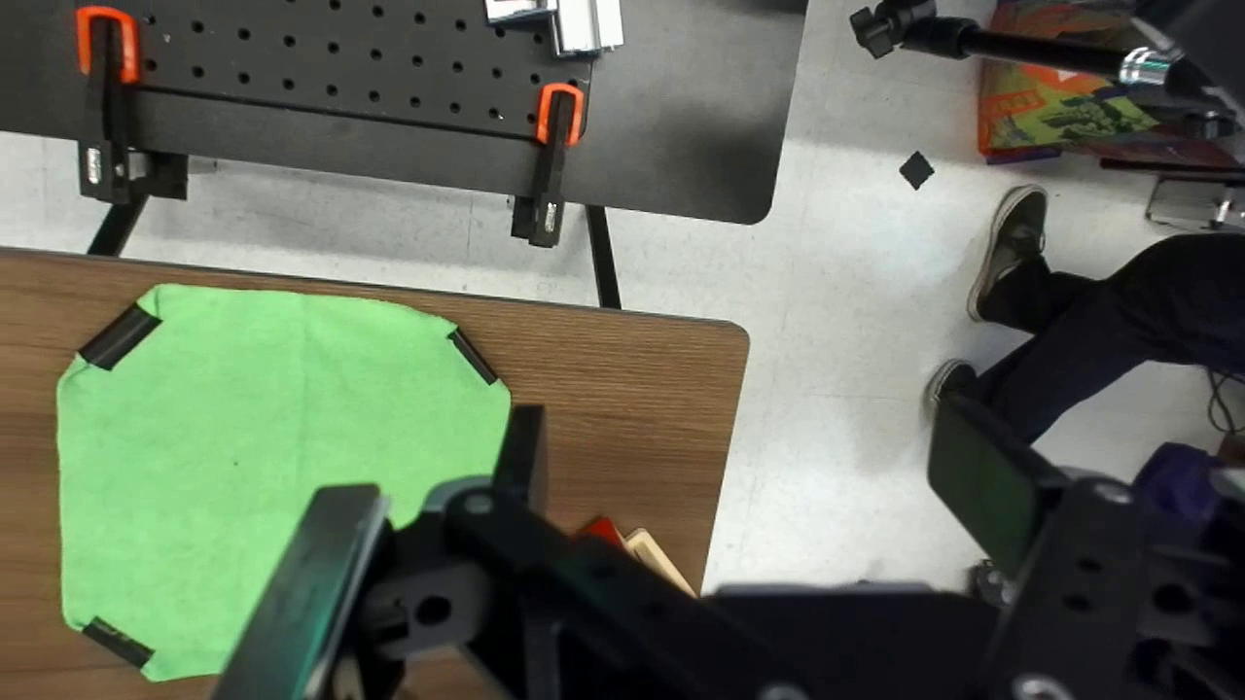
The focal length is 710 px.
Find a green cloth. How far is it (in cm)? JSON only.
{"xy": [262, 428], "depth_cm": 50.2}
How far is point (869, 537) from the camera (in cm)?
147.3
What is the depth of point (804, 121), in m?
1.212
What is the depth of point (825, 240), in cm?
127.3
